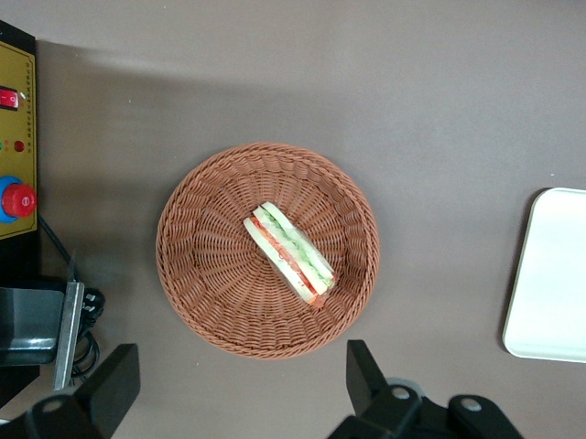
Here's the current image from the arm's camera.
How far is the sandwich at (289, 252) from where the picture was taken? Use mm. It's about 425 millimetres away.
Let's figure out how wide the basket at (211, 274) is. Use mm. About 292 millimetres across.
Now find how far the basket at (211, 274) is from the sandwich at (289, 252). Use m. About 0.15 metres apart.
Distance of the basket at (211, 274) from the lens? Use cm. Around 51 centimetres.
